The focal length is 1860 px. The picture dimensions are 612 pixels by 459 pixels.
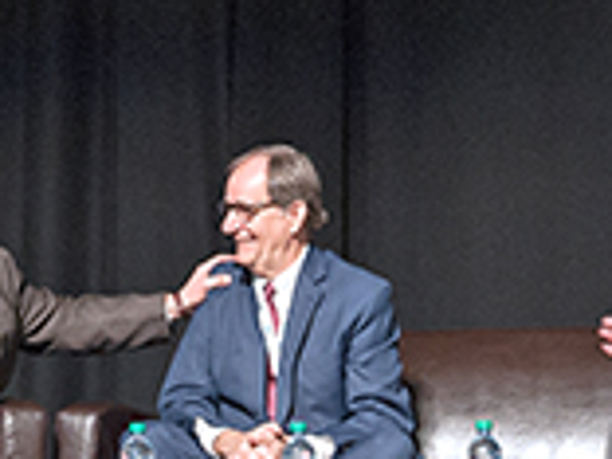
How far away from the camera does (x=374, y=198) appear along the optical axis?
179 inches

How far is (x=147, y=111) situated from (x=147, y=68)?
0.11 metres

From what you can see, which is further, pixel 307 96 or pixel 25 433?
pixel 307 96

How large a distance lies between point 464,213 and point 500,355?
0.58 metres

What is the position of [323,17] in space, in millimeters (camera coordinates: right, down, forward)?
(44, -524, 4648)

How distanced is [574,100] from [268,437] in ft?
5.10

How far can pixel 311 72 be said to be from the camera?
4631 mm

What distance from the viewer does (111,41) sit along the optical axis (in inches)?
191

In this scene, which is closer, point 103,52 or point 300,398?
point 300,398

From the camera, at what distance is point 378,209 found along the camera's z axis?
4.53 meters

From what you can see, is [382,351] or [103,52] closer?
[382,351]

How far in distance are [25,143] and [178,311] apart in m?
1.27

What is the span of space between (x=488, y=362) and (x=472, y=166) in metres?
0.67

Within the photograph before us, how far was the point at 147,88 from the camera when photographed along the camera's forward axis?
4.77 meters

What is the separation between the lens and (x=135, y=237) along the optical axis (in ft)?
15.4

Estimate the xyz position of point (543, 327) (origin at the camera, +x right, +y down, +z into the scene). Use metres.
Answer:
(0.53, 0.22, 4.12)

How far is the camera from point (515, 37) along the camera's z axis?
4.52m

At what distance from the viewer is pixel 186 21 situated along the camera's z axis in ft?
15.7

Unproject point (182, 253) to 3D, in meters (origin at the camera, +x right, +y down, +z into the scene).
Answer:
(-0.31, 0.06, 4.64)

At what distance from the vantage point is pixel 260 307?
3599mm

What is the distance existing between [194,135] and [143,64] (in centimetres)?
24
